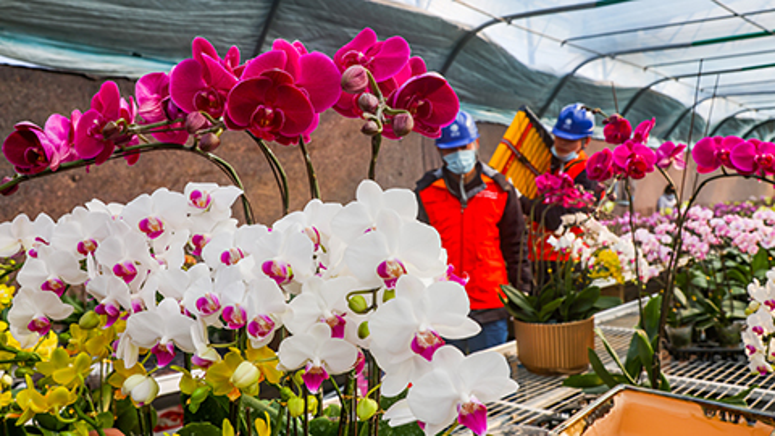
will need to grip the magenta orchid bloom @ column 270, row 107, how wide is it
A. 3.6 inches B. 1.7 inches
A
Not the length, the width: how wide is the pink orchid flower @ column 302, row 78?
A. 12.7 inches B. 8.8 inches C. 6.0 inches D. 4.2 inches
D
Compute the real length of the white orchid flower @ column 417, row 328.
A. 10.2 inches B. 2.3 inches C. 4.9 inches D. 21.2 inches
C
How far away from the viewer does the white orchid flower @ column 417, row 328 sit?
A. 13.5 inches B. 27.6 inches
B
